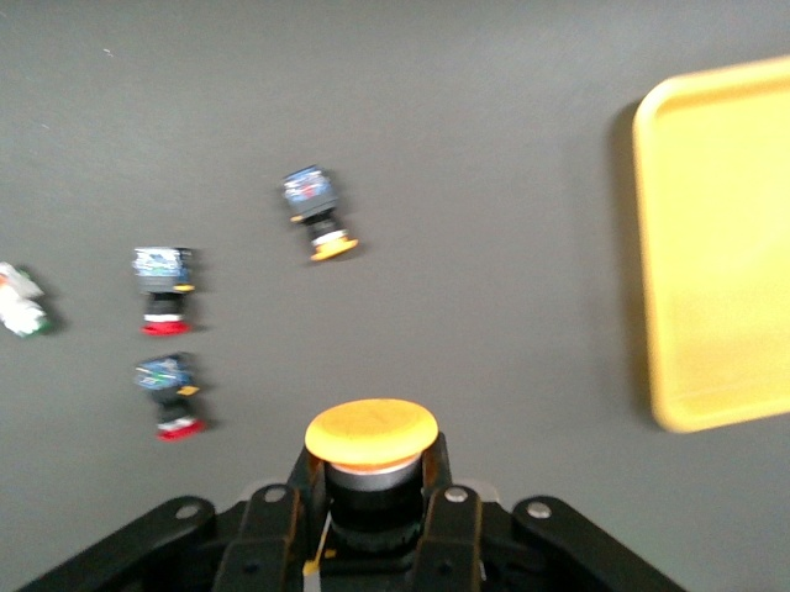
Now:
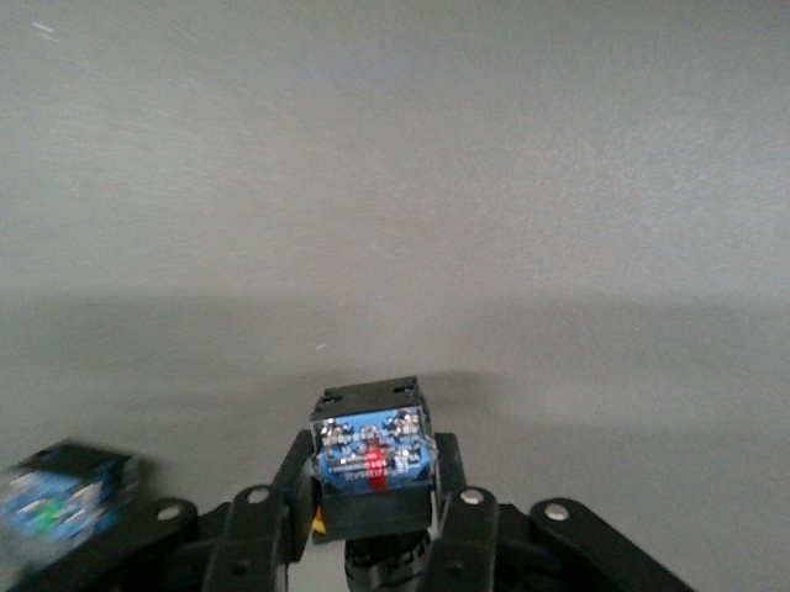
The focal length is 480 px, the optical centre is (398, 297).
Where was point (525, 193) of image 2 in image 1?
[338, 84]
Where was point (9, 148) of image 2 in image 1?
[101, 109]
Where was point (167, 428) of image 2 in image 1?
[199, 229]
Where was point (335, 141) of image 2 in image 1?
[248, 77]
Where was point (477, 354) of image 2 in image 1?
[334, 163]
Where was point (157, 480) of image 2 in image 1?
[199, 256]
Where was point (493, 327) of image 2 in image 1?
[338, 149]
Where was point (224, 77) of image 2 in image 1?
[192, 57]
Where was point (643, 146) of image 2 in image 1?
[385, 53]
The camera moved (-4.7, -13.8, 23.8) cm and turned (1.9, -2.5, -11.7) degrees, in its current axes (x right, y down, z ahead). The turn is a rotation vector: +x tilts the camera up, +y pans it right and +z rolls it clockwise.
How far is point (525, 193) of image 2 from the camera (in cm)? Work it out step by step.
Same point in image 1: (338, 84)
Lens distortion: small
Corrected for the turn = (338, 84) rotated by (-1.9, 2.5, 11.7) degrees = (402, 98)
Shift in x = 402 - 525 = -123 px
Pixels from centre = 402 - 398 = 4 px
Depth = (focal length × move right - pixels from centre × move ahead) / shift = (480 × (-4.7) - 4 × 23.8) / (-123) = (-2256 - 95.2) / (-123) = -2351.2 / (-123) = 19.1 cm
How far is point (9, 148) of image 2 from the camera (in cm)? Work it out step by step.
Same point in image 1: (101, 109)
Lens distortion: small
Corrected for the turn = (101, 109) rotated by (-1.9, 2.5, 11.7) degrees = (174, 79)
Shift in x = 174 - 9 = 165 px
Pixels from centre = 174 - 398 = -224 px
Depth = (focal length × move right - pixels from centre × move ahead) / shift = (480 × (-4.7) - (-224) × 23.8) / 165 = (-2256 - (-5331.2)) / 165 = 3075.2 / 165 = 18.6 cm
